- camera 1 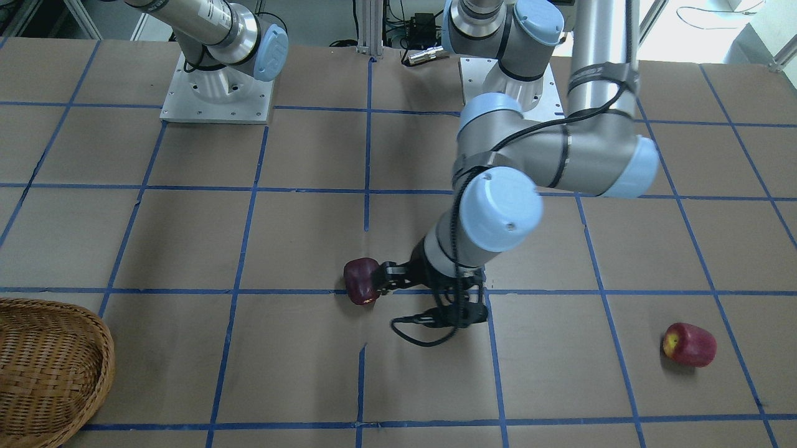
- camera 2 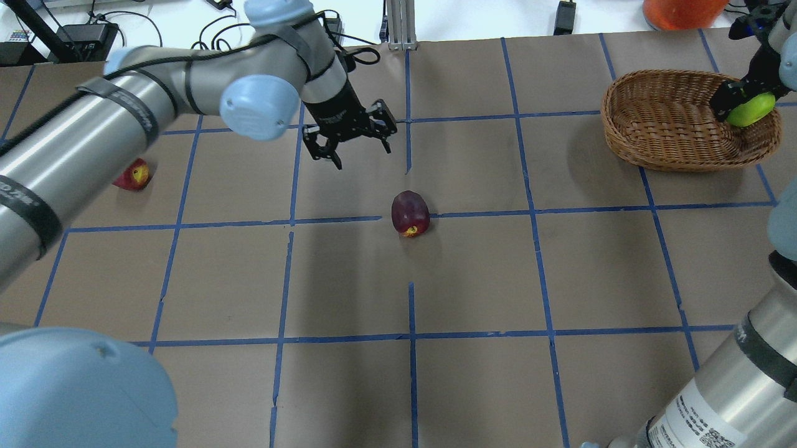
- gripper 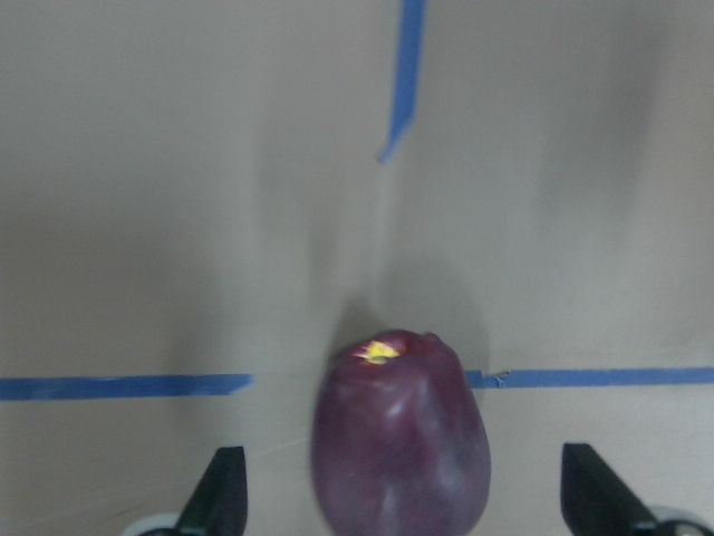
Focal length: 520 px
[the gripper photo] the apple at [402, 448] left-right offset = right: 2 millimetres
